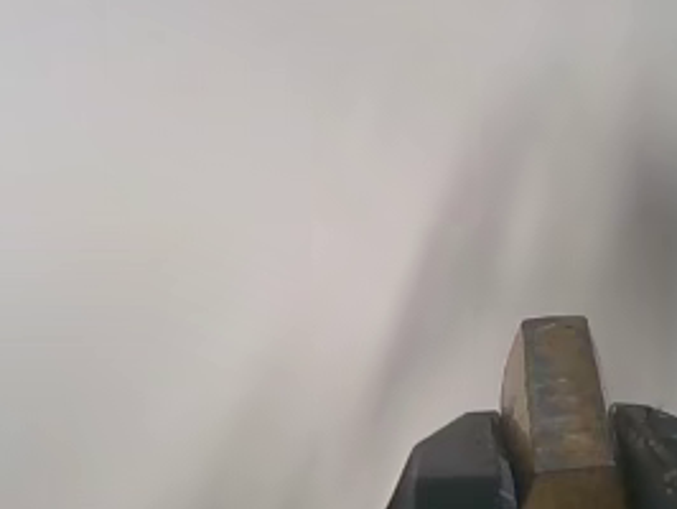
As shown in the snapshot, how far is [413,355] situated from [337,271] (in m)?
0.027

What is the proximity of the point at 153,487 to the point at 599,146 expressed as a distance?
0.210 m

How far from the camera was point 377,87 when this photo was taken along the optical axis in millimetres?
300

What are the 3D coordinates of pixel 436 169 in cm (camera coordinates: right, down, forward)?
(2.8, -2.4, 28.4)

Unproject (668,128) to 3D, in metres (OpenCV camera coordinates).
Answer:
(0.122, -0.047, 0.362)

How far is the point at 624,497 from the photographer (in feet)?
0.275

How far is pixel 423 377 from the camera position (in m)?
0.224

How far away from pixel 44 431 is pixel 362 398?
0.066m

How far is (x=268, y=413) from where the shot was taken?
20.0 cm

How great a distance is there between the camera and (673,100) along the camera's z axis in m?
0.380

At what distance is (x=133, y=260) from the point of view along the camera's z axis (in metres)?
0.212

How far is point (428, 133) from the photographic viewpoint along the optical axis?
0.294 meters

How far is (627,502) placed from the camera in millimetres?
84

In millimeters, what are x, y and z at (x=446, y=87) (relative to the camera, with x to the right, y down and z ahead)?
(35, -52, 316)

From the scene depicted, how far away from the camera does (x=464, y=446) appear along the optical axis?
0.285 feet
